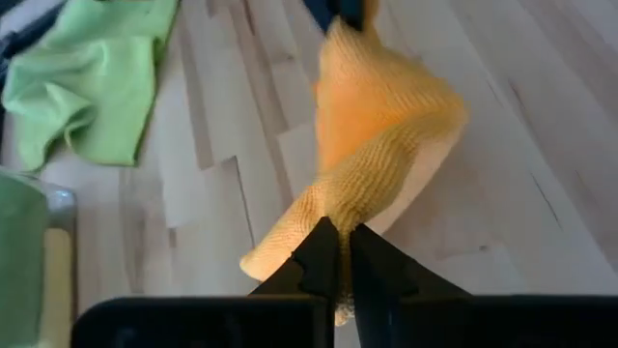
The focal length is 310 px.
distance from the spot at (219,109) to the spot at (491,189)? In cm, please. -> 25.2
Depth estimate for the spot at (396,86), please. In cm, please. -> 11.5
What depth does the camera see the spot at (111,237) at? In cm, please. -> 32.0
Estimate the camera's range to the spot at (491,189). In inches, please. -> 8.3
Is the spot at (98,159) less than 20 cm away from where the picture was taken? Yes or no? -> no
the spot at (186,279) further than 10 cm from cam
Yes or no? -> yes
